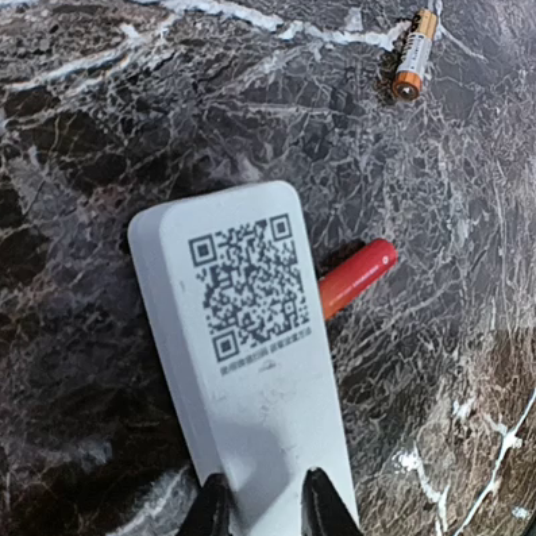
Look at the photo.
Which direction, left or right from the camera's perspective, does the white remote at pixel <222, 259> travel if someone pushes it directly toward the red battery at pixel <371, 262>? right
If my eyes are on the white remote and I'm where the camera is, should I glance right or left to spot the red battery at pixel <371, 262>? right
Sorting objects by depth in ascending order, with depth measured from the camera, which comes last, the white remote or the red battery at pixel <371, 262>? the red battery
